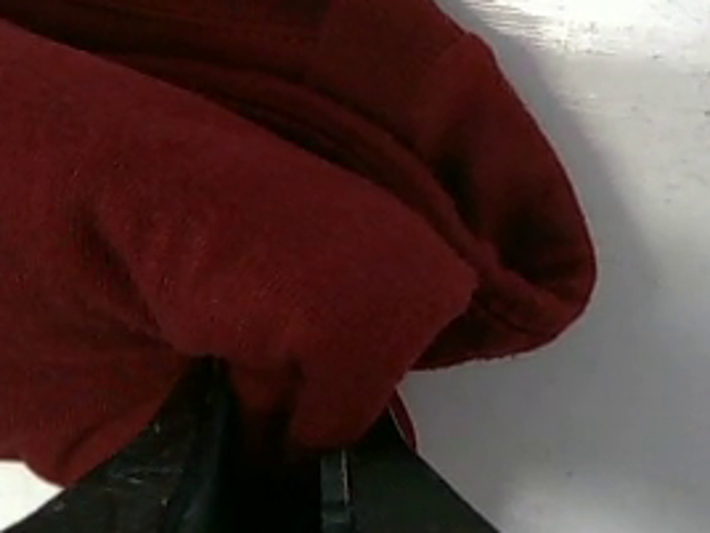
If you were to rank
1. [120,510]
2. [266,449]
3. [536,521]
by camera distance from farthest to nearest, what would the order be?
[536,521] → [266,449] → [120,510]

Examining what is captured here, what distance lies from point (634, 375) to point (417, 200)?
3.9cm

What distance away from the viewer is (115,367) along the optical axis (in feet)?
0.495

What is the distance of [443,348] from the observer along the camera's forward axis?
0.139m

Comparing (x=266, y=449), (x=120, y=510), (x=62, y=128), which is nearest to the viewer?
(x=120, y=510)

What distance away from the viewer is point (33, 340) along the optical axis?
0.492ft

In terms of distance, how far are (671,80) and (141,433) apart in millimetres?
76

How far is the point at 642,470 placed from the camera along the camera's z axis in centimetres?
15.0

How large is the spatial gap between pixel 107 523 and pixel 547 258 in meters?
0.072

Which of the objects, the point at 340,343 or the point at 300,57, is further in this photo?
the point at 300,57

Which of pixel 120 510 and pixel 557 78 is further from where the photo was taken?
pixel 557 78

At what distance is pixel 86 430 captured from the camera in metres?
0.161

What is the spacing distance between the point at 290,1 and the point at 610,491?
84 mm

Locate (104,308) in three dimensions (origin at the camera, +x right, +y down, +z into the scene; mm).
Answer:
(-34, 6, 139)

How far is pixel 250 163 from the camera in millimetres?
132

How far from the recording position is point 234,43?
0.484 feet

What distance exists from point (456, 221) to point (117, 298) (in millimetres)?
46

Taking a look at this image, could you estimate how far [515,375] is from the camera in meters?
0.153

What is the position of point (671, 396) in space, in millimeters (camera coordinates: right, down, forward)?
(43, 18, 144)

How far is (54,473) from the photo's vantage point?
17.0 cm

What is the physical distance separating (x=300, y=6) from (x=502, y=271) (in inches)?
1.78

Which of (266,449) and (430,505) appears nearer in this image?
(430,505)

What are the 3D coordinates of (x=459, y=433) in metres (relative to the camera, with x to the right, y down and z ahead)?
(0.016, 0.025, 0.160)
